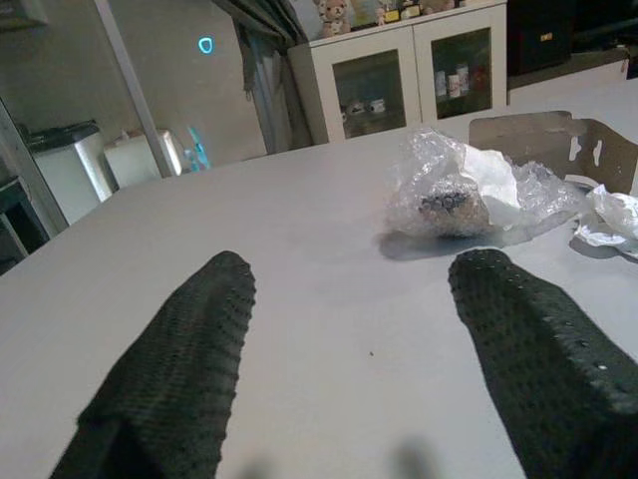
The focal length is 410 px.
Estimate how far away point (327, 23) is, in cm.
140.8
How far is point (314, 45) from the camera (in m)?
1.205
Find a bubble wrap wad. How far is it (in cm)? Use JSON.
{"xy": [561, 383], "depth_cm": 6.2}
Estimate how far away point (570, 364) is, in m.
0.060
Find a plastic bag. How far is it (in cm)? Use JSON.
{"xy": [453, 192], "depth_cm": 26.7}
